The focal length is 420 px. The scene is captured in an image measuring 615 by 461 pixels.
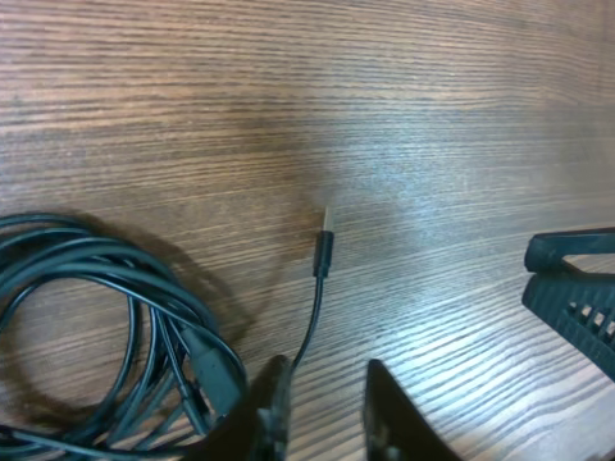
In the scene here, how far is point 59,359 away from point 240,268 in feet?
0.261

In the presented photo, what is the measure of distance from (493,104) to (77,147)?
23.4 centimetres

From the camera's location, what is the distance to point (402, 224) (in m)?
0.238

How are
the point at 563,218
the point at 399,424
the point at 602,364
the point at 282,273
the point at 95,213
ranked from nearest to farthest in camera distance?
1. the point at 399,424
2. the point at 602,364
3. the point at 95,213
4. the point at 282,273
5. the point at 563,218

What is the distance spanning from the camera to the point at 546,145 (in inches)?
11.34

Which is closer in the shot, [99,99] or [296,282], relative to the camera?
[99,99]

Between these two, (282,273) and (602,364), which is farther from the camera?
(282,273)

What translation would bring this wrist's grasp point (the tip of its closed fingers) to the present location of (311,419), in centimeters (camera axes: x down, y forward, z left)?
(6.9, 13.1, 0.2)

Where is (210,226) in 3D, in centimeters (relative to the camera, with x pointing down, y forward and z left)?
(-0.2, 18.9, 4.3)

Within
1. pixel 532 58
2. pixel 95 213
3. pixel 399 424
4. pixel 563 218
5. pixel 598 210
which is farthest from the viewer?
pixel 598 210

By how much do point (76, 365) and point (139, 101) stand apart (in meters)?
0.109

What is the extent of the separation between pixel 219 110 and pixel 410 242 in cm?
12.9

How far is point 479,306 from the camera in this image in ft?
0.906

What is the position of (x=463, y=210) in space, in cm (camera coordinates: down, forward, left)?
(-1.3, 25.8, -9.9)

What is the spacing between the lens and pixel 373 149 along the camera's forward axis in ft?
0.730

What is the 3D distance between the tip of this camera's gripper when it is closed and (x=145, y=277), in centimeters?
9.6

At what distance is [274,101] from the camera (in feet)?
0.641

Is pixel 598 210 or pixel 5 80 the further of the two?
pixel 598 210

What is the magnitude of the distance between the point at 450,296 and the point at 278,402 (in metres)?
0.213

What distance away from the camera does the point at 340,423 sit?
235 millimetres

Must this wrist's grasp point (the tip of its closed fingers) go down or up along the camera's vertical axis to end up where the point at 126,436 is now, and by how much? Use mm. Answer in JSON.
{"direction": "down", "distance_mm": 53}

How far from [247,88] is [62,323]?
0.124m

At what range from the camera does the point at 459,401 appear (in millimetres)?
278

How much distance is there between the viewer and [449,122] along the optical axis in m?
0.244

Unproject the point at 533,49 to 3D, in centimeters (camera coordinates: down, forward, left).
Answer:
(-12.3, 27.1, -15.3)

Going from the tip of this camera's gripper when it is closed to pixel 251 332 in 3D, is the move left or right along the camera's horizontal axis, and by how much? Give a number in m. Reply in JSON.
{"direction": "left", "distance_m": 0.032}

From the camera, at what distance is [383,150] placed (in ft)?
0.740
